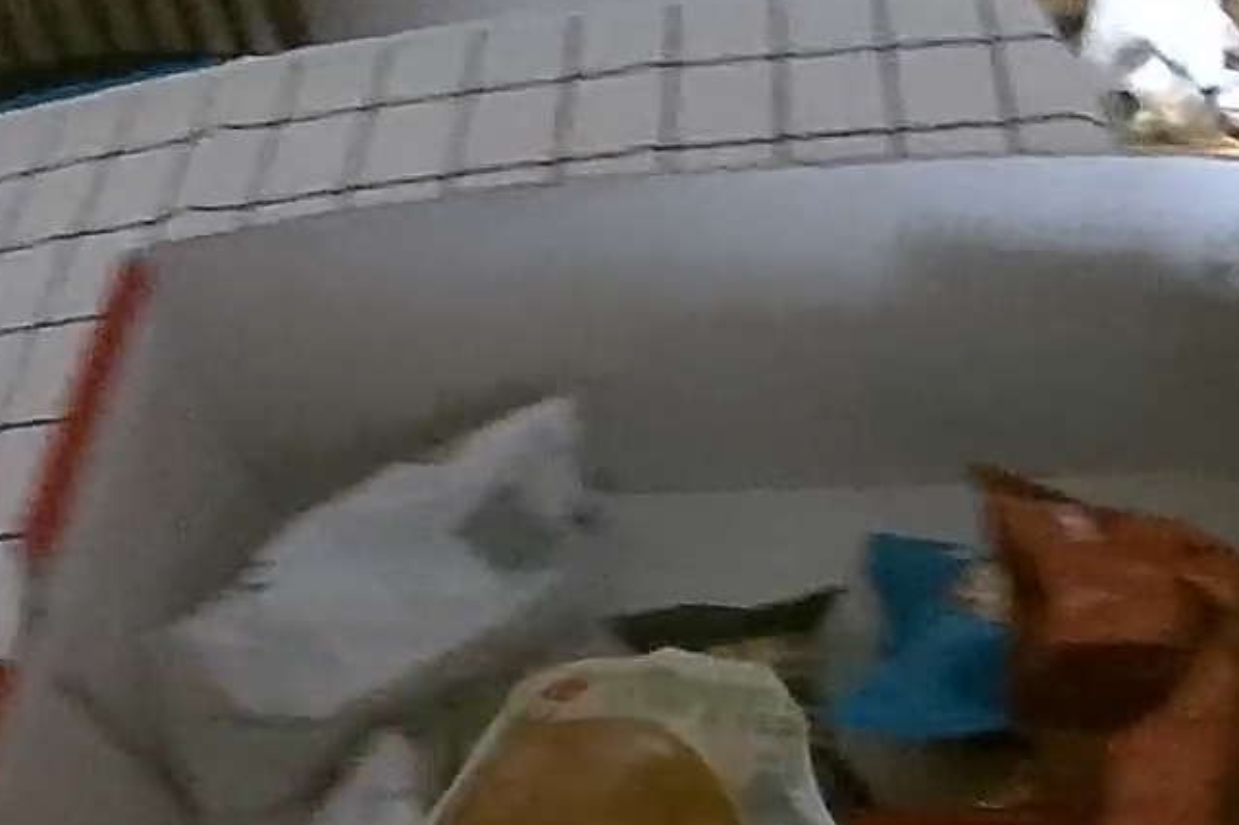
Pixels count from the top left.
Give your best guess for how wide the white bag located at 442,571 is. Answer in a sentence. Edge to edge, the white bag located at 442,571 spans 56 millimetres.
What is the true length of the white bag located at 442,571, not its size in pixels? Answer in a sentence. Based on the photo, the length of the white bag located at 442,571 is estimated at 115 millimetres.
